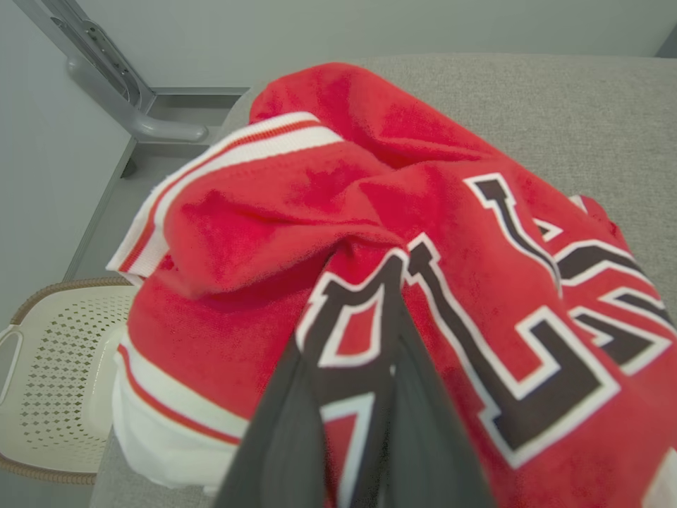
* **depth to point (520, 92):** 23.4 cm
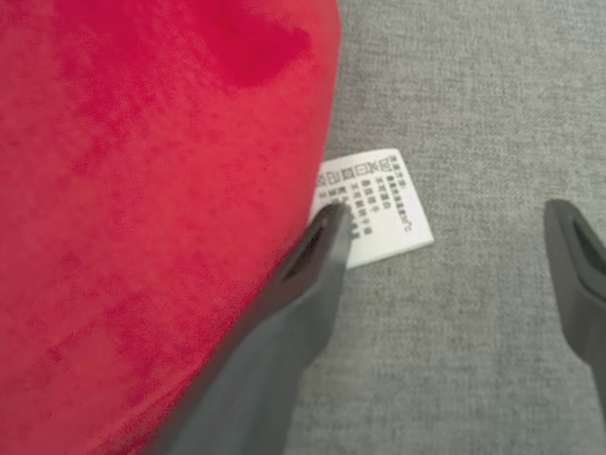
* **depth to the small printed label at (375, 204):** 11.0 cm
